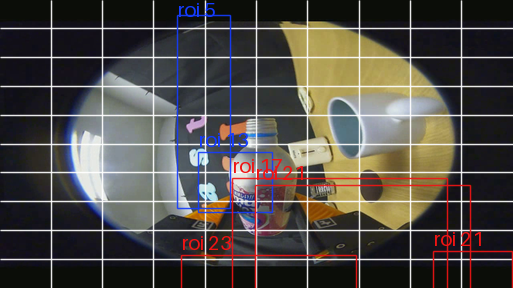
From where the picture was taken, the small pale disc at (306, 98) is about 46.6 cm away.
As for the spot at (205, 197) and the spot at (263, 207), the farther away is the spot at (205, 197).
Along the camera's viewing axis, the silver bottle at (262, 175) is 9.9 cm out.
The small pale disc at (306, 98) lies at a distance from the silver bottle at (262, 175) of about 48.3 cm.
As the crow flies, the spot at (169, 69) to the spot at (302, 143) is 96.1 cm.
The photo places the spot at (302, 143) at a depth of 45.1 cm.
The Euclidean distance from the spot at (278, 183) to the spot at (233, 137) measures 81.1 cm.
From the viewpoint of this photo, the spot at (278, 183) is 10.1 cm away.
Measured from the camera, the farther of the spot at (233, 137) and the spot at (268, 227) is the spot at (233, 137).
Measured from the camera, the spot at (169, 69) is 54.0 cm away.
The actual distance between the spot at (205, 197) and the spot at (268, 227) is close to 101.9 cm.
